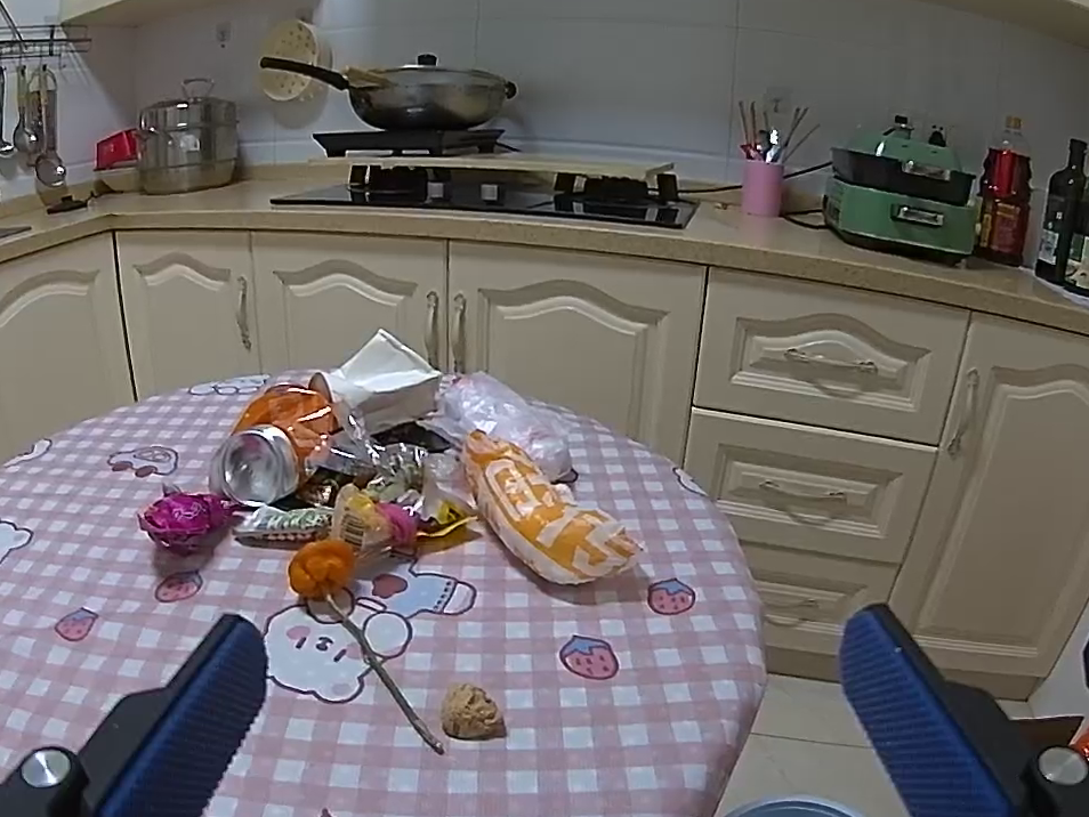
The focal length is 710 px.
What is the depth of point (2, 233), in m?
1.100
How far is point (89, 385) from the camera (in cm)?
127.8
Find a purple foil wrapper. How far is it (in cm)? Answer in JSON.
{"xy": [188, 518], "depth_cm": 36.8}
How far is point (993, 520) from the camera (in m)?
1.001
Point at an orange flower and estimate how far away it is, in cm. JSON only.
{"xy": [320, 566], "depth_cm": 34.3}
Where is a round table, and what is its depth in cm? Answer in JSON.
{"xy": [9, 684], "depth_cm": 25.9}
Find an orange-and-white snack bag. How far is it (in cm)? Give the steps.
Position in the image: (551, 526)
Endpoints: (509, 553), (561, 485)
Size in the image = sqrt((561 - 509)^2 + (553 - 485)^2) = 86 px
True size ≈ 4.9 cm
Depth = focal length * true size / size in the image = 710 * 4.9 / 86 = 40.5 cm
